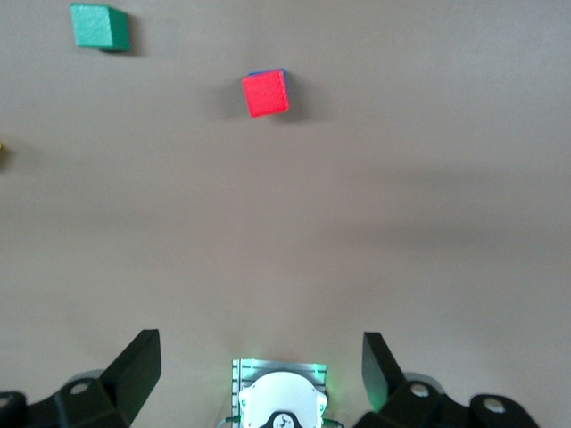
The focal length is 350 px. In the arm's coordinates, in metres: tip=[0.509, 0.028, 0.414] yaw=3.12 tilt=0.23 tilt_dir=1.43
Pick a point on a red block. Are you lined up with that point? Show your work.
Red block: at (265, 94)
Spot straight below the gripper: (285, 164)
Error right in the picture ≈ -0.021 m
Error up in the picture ≈ 0.108 m
Picture right, in the arm's axes = (cos(yaw), sin(yaw)) = (cos(3.12), sin(3.12)) = (-1.000, 0.022)
Picture up, in the arm's axes = (-sin(yaw), cos(yaw)) = (-0.022, -1.000)
Move = error right × picture right + error up × picture up = -0.021 × (-1.000, 0.022) + 0.108 × (-0.022, -1.000) = (0.019, -0.108) m
Target = tip + move = (0.509, 0.028) + (0.019, -0.108) = (0.528, -0.080) m
Distance to move = √(0.019² + (-0.108)²) = 0.110 m
Lined up (within 0.02 m)? 0.110 ≥ 0.02, so no
